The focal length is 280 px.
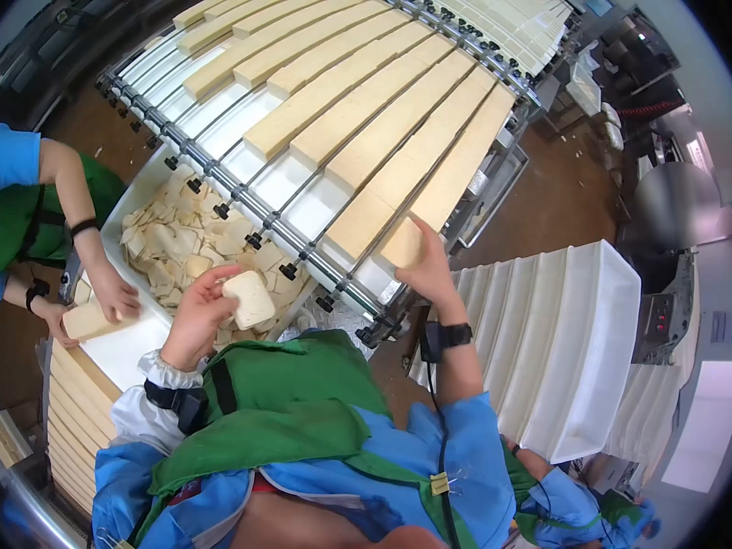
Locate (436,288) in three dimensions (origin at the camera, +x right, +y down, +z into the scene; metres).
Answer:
(0.119, 0.023, 0.463)

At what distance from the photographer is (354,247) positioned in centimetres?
50.7

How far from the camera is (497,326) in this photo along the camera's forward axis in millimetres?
1006

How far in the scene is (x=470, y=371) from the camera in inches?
17.06

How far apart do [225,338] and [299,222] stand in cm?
44.6

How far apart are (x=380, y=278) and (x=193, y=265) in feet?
1.63

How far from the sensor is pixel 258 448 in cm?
19.8

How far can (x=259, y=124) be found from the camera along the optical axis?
497 millimetres

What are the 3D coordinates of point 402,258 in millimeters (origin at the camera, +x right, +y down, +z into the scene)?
(67, -29, 509)

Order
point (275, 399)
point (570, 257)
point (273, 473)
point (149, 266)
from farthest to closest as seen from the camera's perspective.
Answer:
point (570, 257)
point (149, 266)
point (275, 399)
point (273, 473)

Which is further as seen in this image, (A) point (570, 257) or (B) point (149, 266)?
(A) point (570, 257)

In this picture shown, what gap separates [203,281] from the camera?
0.34m

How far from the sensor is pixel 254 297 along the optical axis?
374mm

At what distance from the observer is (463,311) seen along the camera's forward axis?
0.46 metres

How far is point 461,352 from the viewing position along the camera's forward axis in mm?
440

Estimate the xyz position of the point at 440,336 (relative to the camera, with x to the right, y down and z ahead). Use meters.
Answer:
(0.124, 0.102, 0.450)

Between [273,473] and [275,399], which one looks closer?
[273,473]

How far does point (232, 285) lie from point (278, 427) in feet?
0.72

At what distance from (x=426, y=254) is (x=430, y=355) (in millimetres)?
174

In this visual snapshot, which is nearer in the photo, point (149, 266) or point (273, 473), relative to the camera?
point (273, 473)

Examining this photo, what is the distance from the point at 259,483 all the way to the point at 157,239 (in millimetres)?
715

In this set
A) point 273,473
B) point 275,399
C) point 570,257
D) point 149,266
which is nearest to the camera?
point 273,473

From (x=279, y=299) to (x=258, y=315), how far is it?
422 mm
